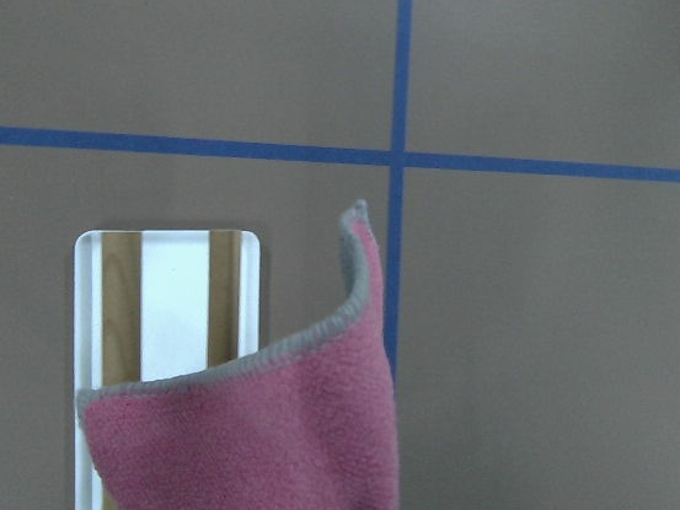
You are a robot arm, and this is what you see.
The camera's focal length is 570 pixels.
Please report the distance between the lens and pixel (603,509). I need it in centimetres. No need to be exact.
About 44 centimetres
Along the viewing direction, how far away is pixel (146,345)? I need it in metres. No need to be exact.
About 0.34 metres
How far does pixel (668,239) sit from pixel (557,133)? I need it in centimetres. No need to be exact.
About 13 centimetres
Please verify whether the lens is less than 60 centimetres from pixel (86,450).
Yes
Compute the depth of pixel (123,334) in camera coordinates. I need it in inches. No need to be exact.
About 13 inches
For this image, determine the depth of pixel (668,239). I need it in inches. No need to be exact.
About 17 inches
